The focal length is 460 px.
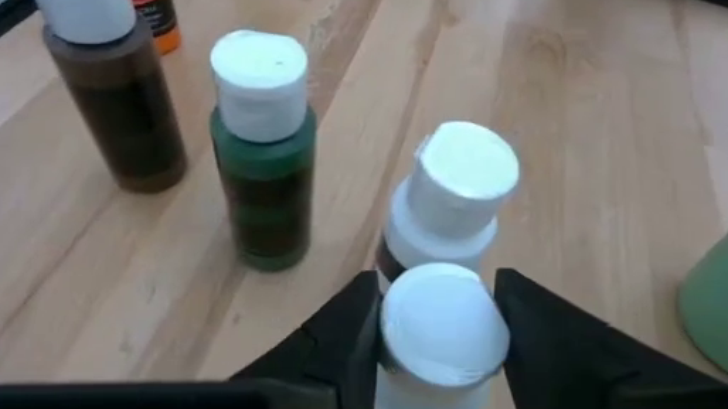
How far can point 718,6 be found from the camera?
33.1 cm

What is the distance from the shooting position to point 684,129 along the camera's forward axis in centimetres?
25.5

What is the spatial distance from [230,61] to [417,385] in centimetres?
8.6

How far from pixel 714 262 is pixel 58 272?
0.253 m

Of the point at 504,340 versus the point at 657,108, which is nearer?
the point at 504,340

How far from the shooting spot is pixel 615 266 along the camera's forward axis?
202 mm

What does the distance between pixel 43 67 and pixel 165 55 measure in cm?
5.2

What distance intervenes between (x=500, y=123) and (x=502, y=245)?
0.072m

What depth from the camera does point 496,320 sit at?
0.090 metres

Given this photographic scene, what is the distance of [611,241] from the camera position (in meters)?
0.209

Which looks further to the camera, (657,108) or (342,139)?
(657,108)

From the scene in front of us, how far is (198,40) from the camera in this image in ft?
0.790

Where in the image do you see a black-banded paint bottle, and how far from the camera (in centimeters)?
(431,350), 8.6 centimeters

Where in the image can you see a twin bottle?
(448, 194)

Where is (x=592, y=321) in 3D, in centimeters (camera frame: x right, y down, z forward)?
(3.8, 1.9, 7.3)

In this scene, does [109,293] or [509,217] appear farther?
[509,217]

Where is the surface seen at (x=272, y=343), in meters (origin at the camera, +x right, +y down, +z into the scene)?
(-0.033, 0.050, 0.168)

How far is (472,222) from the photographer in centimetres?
9.8

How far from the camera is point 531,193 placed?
0.715 ft
